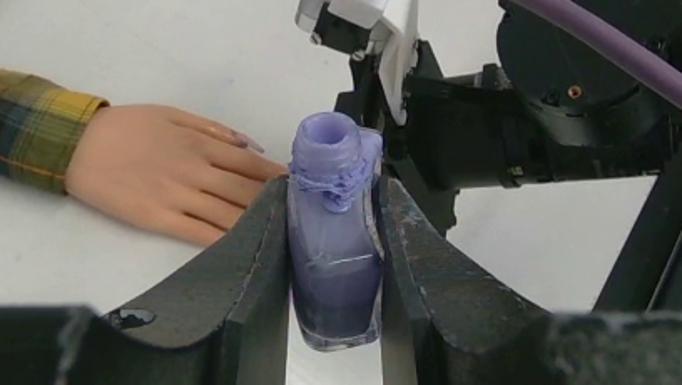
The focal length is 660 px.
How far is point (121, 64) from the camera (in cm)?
48.3
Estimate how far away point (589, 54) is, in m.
0.219
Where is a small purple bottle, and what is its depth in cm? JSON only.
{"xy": [333, 240], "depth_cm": 11.9}
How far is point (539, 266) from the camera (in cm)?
45.5
